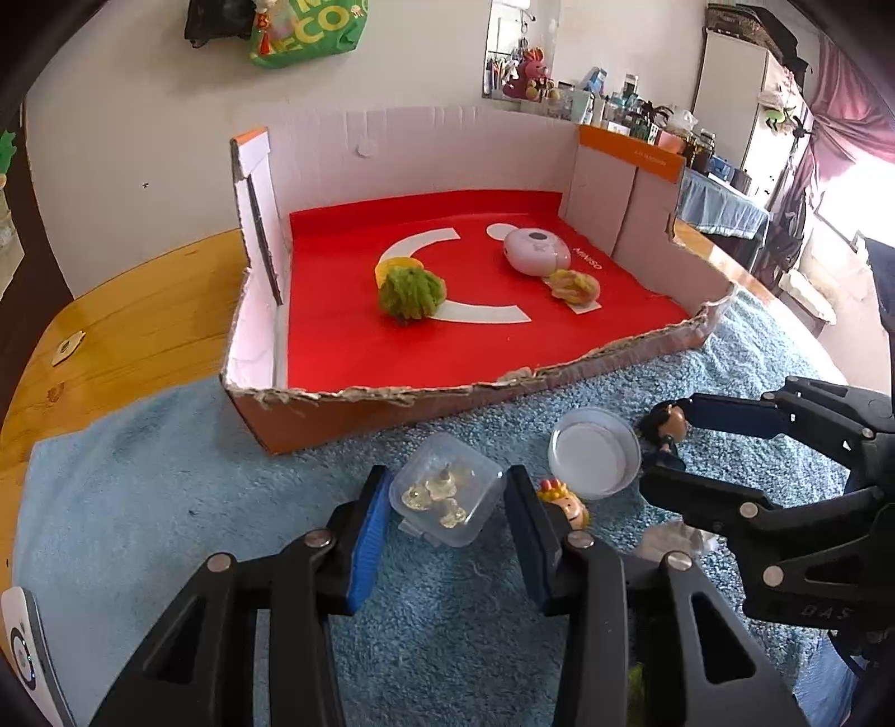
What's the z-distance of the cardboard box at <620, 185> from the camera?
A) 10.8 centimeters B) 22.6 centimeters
B) 22.6 centimeters
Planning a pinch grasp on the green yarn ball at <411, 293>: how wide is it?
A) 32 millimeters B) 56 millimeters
A) 32 millimeters
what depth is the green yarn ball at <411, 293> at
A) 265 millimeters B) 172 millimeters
B) 172 millimeters
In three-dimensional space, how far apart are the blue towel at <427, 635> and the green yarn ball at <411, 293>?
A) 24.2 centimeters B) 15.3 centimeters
B) 15.3 centimeters
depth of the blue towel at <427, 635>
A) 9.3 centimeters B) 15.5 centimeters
A) 9.3 centimeters
